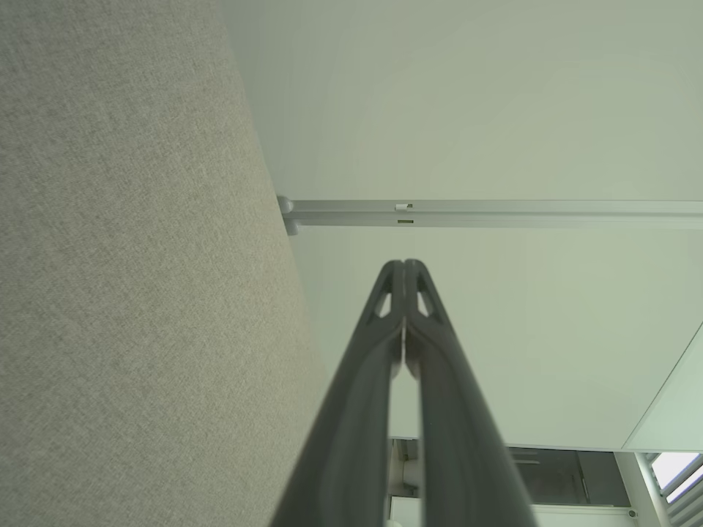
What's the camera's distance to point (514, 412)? 43 in
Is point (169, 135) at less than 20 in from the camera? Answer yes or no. yes
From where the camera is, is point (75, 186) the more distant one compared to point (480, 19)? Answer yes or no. no
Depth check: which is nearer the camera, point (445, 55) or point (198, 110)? point (198, 110)
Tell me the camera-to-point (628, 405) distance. 38 in
